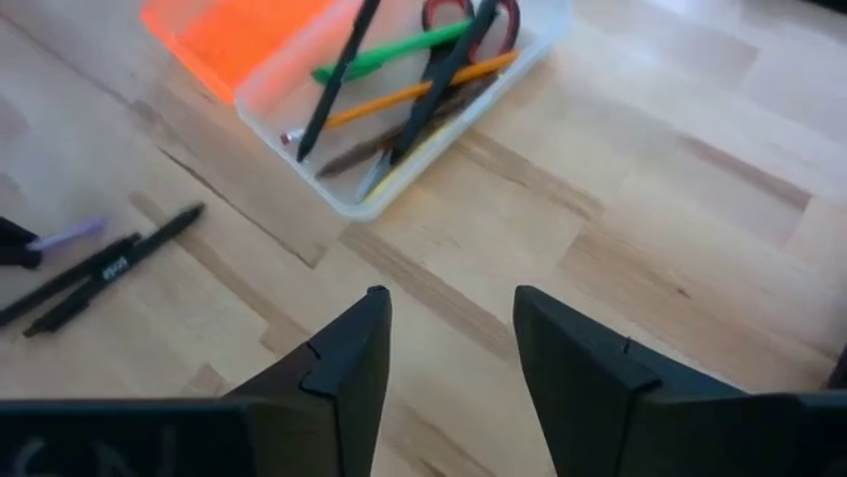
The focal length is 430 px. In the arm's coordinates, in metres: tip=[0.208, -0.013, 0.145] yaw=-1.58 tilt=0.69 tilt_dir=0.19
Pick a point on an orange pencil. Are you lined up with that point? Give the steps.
Orange pencil: pixel (469, 73)
Where the gripper would land if lowered vertically: (482, 351)
Offset right in the picture ≈ -0.001 m
Offset up in the picture ≈ 0.185 m
Picture right, in the arm's axes = (cos(yaw), sin(yaw)) = (cos(-1.58), sin(-1.58)) = (-0.009, -1.000)
Picture up, in the arm's axes = (-sin(yaw), cos(yaw)) = (1.000, -0.009)
Move = offset right · picture right + offset up · picture up = -0.001 · (-0.009, -1.000) + 0.185 · (1.000, -0.009) = (0.185, -0.001) m
Target = tip + move = (0.208, -0.013) + (0.185, -0.001) = (0.393, -0.014) m
Length of the move = √(0.185² + (-0.001)²) = 0.185 m
Lined up (within 0.02 m)? 0.185 ≥ 0.02, so no
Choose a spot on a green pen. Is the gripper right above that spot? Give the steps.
Green pen: pixel (368, 61)
Where the gripper would land if lowered vertically: (482, 351)
Offset right in the picture ≈ -0.073 m
Offset up in the picture ≈ 0.202 m
Picture right, in the arm's axes = (cos(yaw), sin(yaw)) = (cos(-1.58), sin(-1.58)) = (-0.009, -1.000)
Picture up, in the arm's axes = (-sin(yaw), cos(yaw)) = (1.000, -0.009)
Move = offset right · picture right + offset up · picture up = -0.073 · (-0.009, -1.000) + 0.202 · (1.000, -0.009) = (0.203, 0.071) m
Target = tip + move = (0.208, -0.013) + (0.203, 0.071) = (0.411, 0.058) m
Length of the move = √(0.203² + 0.071²) = 0.215 m
Lined up (within 0.02 m)? 0.215 ≥ 0.02, so no
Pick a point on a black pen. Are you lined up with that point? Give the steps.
Black pen: pixel (69, 309)
Where the gripper would land if lowered vertically: (482, 351)
Offset right in the picture ≈ -0.278 m
Offset up in the picture ≈ 0.028 m
Picture right, in the arm's axes = (cos(yaw), sin(yaw)) = (cos(-1.58), sin(-1.58)) = (-0.009, -1.000)
Picture up, in the arm's axes = (-sin(yaw), cos(yaw)) = (1.000, -0.009)
Move = offset right · picture right + offset up · picture up = -0.278 · (-0.009, -1.000) + 0.028 · (1.000, -0.009) = (0.031, 0.278) m
Target = tip + move = (0.208, -0.013) + (0.031, 0.278) = (0.239, 0.265) m
Length of the move = √(0.031² + 0.278²) = 0.280 m
Lined up (within 0.02 m)? 0.280 ≥ 0.02, so no
